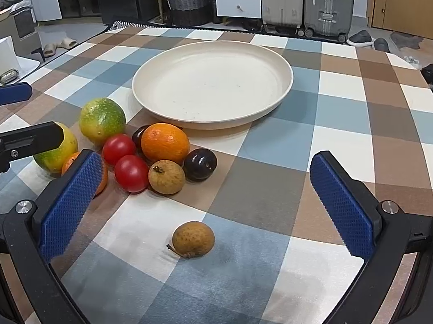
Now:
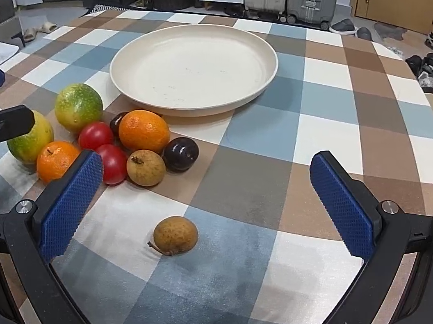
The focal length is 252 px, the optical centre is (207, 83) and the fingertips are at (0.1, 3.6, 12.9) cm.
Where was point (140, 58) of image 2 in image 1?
[160, 74]
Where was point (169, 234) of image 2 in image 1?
[187, 238]
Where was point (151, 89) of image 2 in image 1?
[172, 103]
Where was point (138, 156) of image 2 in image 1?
[159, 166]
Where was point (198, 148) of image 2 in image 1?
[216, 159]
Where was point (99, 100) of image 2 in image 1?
[121, 114]
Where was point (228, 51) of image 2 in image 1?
[244, 66]
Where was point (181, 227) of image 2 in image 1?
[198, 231]
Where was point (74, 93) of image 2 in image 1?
[98, 106]
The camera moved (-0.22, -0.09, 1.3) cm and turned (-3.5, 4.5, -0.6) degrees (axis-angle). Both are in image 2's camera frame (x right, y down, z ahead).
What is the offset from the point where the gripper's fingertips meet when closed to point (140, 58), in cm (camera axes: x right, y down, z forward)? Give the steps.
Match in image 1: (160, 74)
Lens distortion: small
Corrected for the turn = (160, 74) rotated by (3.5, -4.5, 0.6) degrees = (139, 58)
Shift in x = 139 - 140 = -1 px, too small to triangulate
Estimated depth ~ 35.1 cm
Right of the camera ~ -9.6 cm
Down from the camera ~ -3.7 cm
Offset = (right, down, depth) - fingertips = (-9.6, -3.7, 35.1) - (0.1, 3.6, 12.9) = (-9.7, -7.3, 22.2) cm
Would the fingertips close on that exact spot? no
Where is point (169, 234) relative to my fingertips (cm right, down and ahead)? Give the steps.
Match in image 1: (187, 238)
Lens distortion: significant, but it mostly cancels in the depth
Corrected for the turn = (187, 238) rotated by (3.5, -4.5, 0.6) degrees = (166, 219)
Shift in y = 219 - 234 = -15 px
Pixels from centre = 219 - 83 = 136 px
Depth = (focal length * move down - pixels from centre * move ahead) / shift = (252 * (-0.09) - 136 * 1.3) / (-15) = (-22.68 - 176.8) / (-15) = -199.48 / (-15) = 13.3 cm
Right of the camera ~ -2.3 cm
Down from the camera ~ 9.3 cm
Offset = (right, down, depth) - fingertips = (-2.3, 9.3, 13.3) - (0.1, 3.6, 12.9) = (-2.4, 5.7, 0.4) cm
Would the fingertips close on that exact spot? no
